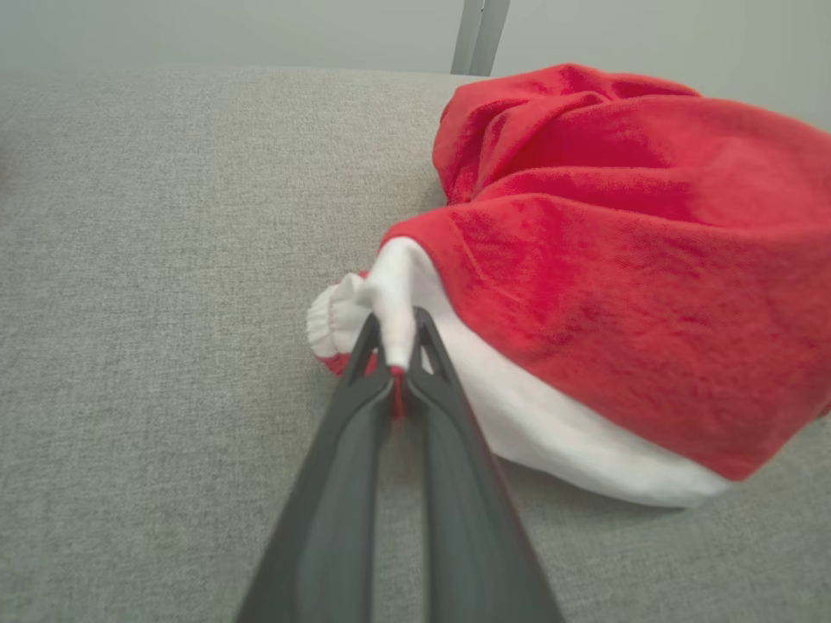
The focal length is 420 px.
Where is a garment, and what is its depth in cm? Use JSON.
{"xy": [666, 269], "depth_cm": 10.7}
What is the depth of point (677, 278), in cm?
10.7
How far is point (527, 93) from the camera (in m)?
0.17
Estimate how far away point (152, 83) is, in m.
0.32
